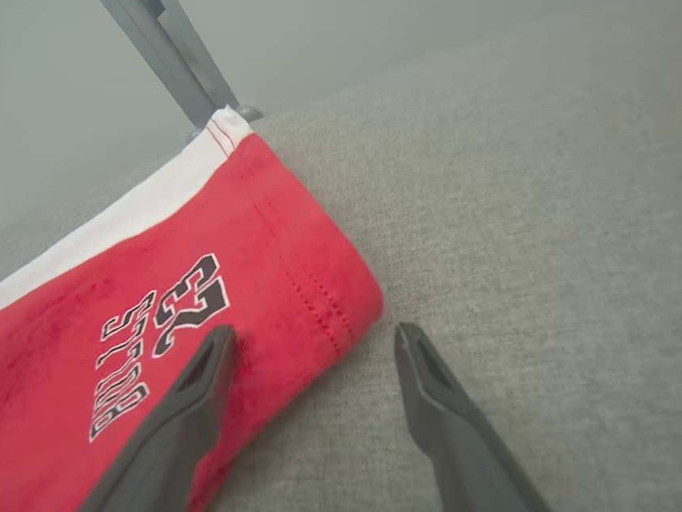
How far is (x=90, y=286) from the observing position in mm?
163

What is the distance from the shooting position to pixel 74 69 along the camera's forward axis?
486mm

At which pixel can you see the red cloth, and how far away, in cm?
(278,300), 11.4 cm

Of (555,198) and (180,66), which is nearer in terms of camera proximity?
(555,198)

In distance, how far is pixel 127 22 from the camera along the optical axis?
454 mm

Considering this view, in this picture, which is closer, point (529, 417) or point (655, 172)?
point (529, 417)

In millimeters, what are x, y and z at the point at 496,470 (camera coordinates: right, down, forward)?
(25, 35, 62)

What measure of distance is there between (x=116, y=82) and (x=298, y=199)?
1.621 ft

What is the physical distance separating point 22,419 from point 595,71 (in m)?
0.259

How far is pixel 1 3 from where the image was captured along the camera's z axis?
1.397 feet

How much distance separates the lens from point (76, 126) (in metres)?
0.543

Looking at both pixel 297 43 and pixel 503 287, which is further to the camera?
pixel 297 43

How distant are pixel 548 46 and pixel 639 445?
177 millimetres

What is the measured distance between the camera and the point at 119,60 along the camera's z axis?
0.482 meters

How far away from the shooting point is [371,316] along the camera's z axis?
11.2 centimetres

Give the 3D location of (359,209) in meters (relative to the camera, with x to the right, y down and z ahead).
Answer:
(0.007, -0.018, 0.165)

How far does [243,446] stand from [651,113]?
0.176 m

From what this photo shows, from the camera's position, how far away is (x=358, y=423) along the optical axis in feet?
0.353
